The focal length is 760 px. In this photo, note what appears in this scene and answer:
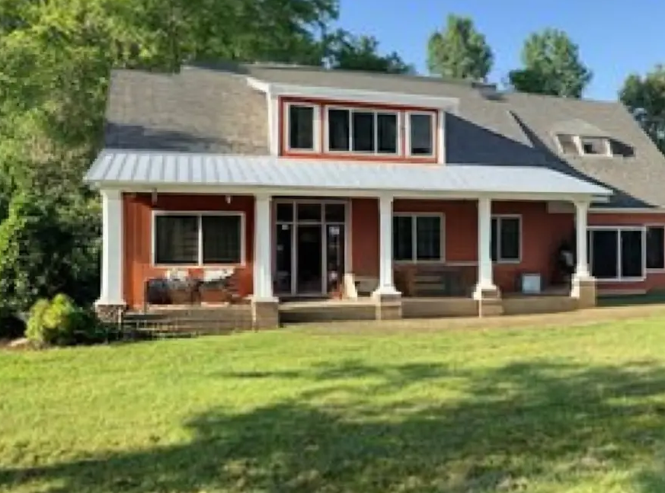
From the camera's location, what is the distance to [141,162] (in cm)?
1666

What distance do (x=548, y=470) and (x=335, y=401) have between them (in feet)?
10.3

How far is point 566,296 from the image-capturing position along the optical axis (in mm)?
18599

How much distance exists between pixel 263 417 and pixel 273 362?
3.39m

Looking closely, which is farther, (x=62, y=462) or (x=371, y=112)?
(x=371, y=112)

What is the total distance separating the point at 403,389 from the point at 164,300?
8.58 metres

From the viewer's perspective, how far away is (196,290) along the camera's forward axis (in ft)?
54.6

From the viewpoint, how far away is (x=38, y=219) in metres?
14.4

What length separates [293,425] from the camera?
7.66 m

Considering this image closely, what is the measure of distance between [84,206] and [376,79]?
9.83m

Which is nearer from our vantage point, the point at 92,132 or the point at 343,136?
the point at 343,136

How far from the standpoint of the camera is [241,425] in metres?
7.70

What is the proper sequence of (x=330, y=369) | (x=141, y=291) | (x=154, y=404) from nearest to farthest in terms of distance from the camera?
(x=154, y=404)
(x=330, y=369)
(x=141, y=291)

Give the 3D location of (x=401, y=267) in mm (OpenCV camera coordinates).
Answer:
(1757, 524, 19479)

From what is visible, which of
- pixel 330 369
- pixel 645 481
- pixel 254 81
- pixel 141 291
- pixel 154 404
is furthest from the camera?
pixel 254 81

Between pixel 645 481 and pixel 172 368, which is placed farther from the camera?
pixel 172 368

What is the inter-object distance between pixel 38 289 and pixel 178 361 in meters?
4.16

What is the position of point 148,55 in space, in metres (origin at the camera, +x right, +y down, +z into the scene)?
(-6.40, -6.67, 26.58)

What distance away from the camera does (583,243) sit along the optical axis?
18.7 metres

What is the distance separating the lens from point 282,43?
3118 centimetres

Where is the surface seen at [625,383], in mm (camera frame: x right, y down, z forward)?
(3635, 1703, 9418)

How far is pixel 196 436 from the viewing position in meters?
7.34

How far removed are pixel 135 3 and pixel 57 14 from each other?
2.62 meters
